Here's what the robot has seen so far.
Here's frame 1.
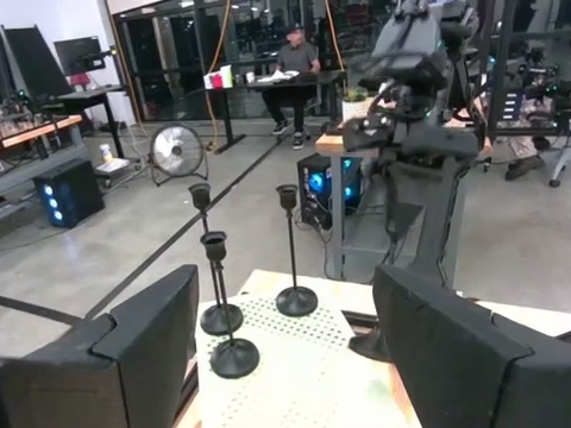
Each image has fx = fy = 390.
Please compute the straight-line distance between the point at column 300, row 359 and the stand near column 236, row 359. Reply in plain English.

The point at column 300, row 359 and the stand near column 236, row 359 are 0.09 m apart.

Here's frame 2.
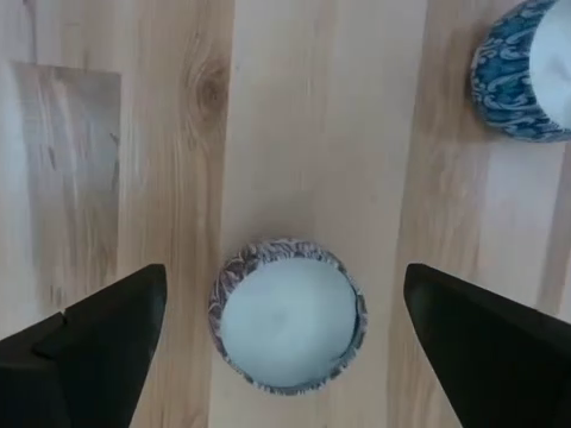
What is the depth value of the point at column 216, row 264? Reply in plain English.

Seen from the camera, the point at column 216, row 264 lies at a depth of 0.15 m.

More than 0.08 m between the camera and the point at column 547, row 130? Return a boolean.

True

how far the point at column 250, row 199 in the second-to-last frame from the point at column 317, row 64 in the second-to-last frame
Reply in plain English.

Measured in 3D, the distance from the point at column 250, row 199 in the second-to-last frame to the point at column 317, row 64 in the second-to-last frame is 1.90 m.

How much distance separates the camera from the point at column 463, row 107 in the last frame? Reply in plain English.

The depth at the point at column 463, row 107 in the last frame is 0.18 m.

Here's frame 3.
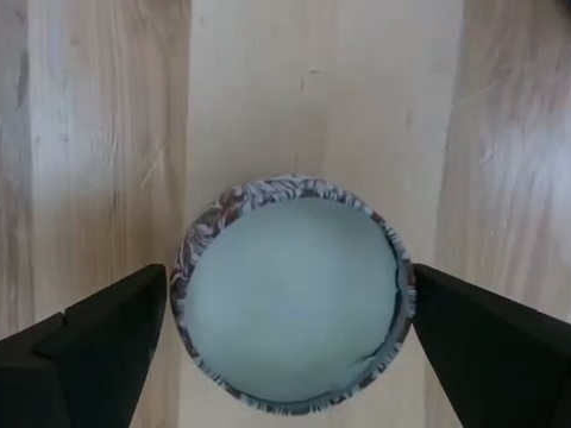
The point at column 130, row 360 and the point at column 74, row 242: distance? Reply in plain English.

Going straight from the point at column 130, row 360 to the point at column 74, row 242 covers 0.04 m.

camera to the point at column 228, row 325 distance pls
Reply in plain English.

The depth at the point at column 228, row 325 is 0.09 m.

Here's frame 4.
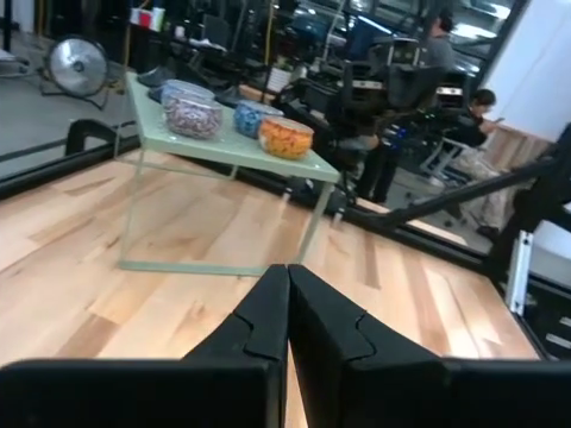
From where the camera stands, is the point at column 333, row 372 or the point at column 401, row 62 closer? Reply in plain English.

Comparing the point at column 333, row 372 and the point at column 401, row 62, the smaller distance from the camera belongs to the point at column 333, row 372.

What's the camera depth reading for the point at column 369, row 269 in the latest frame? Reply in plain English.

From the lens, the point at column 369, row 269 in the latest frame is about 0.65 m away.

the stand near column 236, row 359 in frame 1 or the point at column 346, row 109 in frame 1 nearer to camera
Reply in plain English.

Looking at the stand near column 236, row 359 in frame 1 and the point at column 346, row 109 in frame 1, what sits nearer the lens is the stand near column 236, row 359 in frame 1.

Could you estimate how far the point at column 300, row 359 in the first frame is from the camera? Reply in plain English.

The distance between the lens and the point at column 300, row 359 in the first frame is 0.54 m.

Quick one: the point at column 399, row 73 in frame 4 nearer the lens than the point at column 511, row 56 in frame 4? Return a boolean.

True

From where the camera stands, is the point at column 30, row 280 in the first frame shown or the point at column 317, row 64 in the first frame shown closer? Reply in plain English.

Looking at the point at column 30, row 280 in the first frame shown and the point at column 317, row 64 in the first frame shown, what sits nearer the lens is the point at column 30, row 280 in the first frame shown.

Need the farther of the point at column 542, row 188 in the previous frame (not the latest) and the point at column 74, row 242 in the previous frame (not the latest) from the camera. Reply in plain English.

Between the point at column 542, row 188 in the previous frame (not the latest) and the point at column 74, row 242 in the previous frame (not the latest), the more distant from the lens is the point at column 542, row 188 in the previous frame (not the latest).

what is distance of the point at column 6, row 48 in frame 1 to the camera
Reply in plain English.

In camera coordinates, the point at column 6, row 48 in frame 1 has a depth of 3.26 m.

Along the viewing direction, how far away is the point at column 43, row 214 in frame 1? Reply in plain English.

The depth of the point at column 43, row 214 in frame 1 is 3.52 m.

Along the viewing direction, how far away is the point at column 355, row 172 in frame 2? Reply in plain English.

Relative to the camera, the point at column 355, row 172 in frame 2 sits at a depth of 0.17 m.

